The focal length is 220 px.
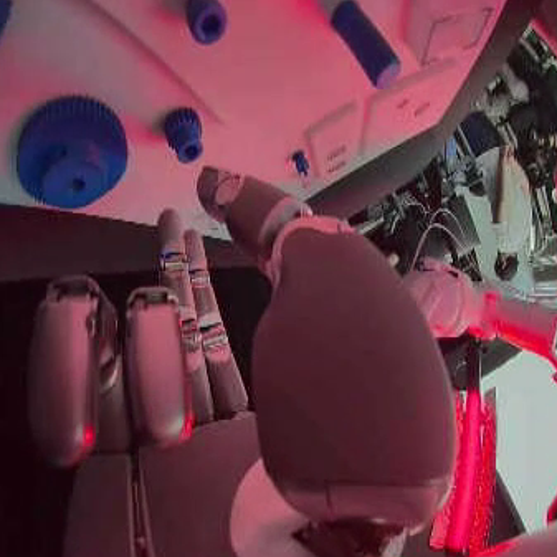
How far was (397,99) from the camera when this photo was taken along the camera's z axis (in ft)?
0.595

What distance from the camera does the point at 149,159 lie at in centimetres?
12.6

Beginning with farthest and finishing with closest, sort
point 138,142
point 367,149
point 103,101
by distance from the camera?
point 367,149
point 138,142
point 103,101

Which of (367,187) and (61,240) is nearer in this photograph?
(61,240)

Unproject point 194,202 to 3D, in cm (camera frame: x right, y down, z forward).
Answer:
(-8.2, -6.1, 20.4)

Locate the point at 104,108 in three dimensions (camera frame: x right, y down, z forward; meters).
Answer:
(-0.081, -0.068, 0.075)

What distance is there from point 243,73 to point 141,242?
19.6 cm

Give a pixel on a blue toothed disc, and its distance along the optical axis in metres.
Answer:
(71, 149), 0.067 metres

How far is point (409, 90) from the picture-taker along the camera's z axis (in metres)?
0.171

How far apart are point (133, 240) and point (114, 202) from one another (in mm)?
81

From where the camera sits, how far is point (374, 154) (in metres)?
0.299

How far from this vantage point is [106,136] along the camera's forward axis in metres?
0.079

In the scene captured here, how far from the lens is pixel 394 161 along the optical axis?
1.223 feet

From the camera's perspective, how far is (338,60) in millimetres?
116

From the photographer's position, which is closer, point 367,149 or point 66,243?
point 66,243

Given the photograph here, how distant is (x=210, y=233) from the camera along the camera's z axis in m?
0.295

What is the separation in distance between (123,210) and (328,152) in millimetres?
206

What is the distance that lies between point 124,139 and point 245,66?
0.071 metres
